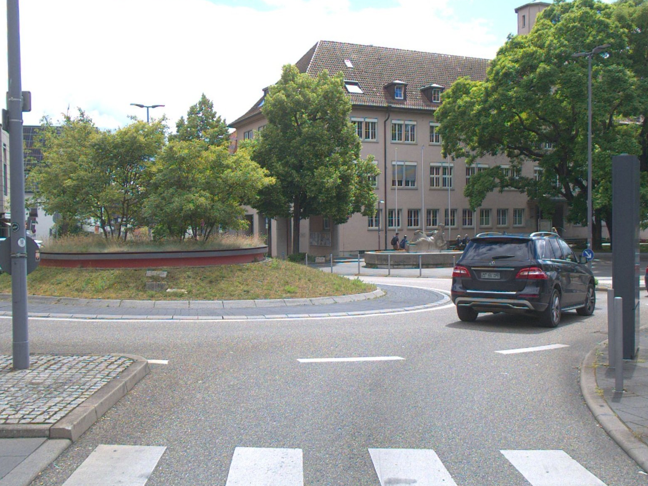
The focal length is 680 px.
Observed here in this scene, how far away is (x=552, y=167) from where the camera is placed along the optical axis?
4421 centimetres

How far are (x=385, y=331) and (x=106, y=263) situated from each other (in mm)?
8798

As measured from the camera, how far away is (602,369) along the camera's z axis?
8270mm

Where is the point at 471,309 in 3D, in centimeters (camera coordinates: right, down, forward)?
(303, 131, 1395)

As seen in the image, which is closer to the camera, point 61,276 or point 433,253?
point 61,276

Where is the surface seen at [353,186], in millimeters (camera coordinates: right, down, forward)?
(1839, -3391, 42320)

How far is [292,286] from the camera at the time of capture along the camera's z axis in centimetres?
1784

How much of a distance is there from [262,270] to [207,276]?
73.4 inches

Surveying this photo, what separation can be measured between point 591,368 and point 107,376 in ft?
18.7

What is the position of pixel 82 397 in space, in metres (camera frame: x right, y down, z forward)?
(-2.10, 1.29, 5.85)

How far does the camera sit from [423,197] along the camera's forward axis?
5282cm

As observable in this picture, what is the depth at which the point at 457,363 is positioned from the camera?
886 cm

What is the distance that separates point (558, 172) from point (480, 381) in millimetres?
44565

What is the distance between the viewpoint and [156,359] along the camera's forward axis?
28.0 ft

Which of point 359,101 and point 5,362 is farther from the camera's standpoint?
point 359,101

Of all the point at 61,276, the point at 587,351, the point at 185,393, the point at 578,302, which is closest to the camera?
the point at 185,393

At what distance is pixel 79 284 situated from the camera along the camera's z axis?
1659cm

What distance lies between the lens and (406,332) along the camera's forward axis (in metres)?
11.9

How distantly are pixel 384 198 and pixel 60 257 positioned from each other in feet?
131

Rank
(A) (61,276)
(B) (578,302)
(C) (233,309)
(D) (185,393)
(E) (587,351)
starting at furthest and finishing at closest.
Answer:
(A) (61,276), (C) (233,309), (B) (578,302), (E) (587,351), (D) (185,393)

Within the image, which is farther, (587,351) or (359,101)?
(359,101)

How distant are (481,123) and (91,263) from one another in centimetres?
3138

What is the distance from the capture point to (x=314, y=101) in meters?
42.2
